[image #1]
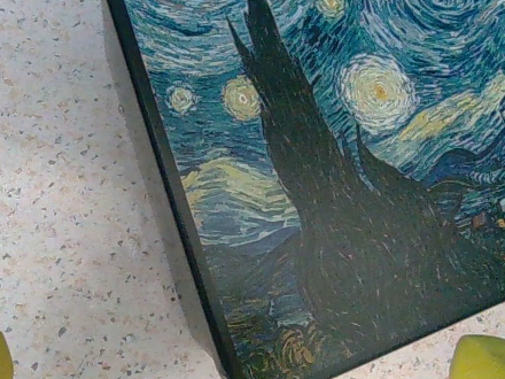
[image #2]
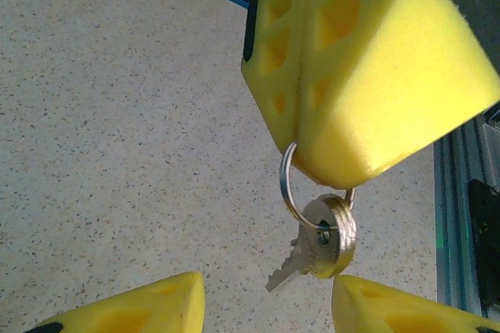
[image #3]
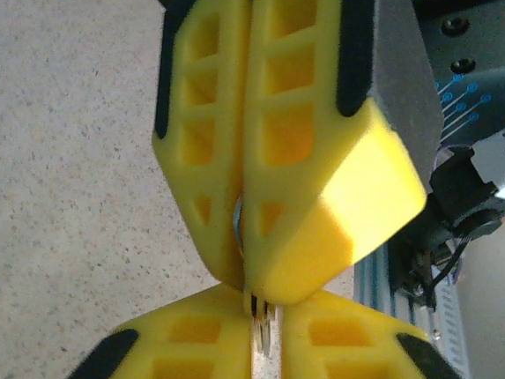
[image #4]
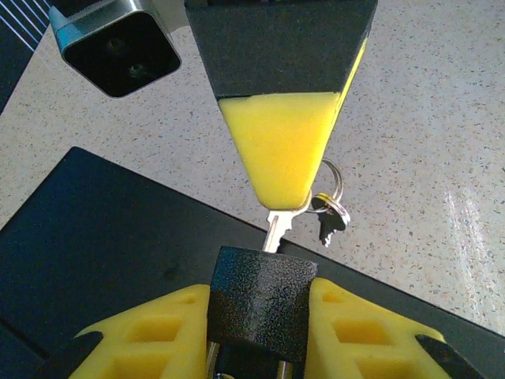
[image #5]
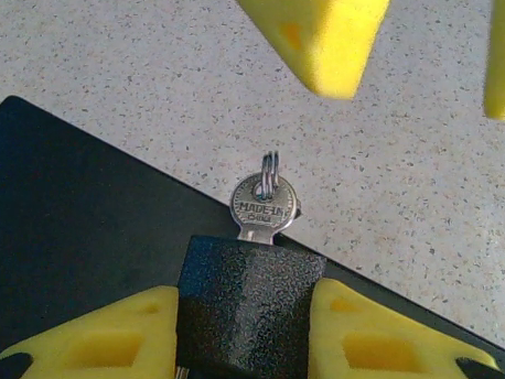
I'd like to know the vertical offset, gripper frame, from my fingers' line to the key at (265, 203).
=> up 14 mm
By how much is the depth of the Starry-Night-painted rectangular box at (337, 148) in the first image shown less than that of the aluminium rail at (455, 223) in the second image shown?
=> 270 mm
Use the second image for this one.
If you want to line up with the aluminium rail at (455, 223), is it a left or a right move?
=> right
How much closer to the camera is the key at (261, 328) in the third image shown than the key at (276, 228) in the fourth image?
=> 34 mm
